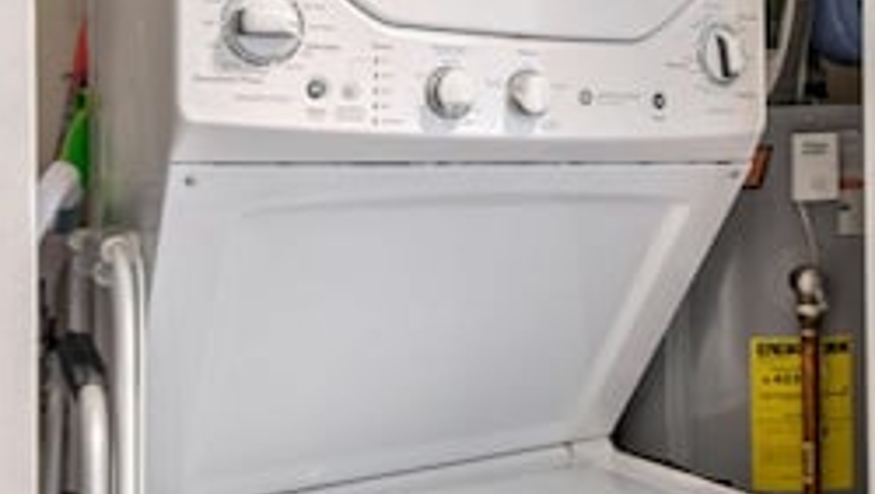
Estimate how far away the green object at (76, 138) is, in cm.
163.1
